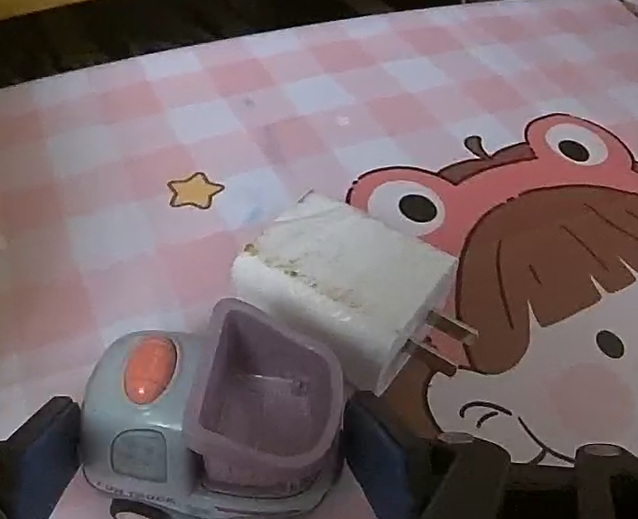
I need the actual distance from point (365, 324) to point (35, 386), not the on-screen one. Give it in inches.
Around 3.7in

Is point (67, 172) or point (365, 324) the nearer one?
Point (365, 324)

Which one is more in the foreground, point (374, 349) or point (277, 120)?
Point (374, 349)

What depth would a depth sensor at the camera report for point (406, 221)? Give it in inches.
Around 9.3in

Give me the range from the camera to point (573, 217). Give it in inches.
Around 9.6in

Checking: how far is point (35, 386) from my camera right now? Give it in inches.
Around 7.0in

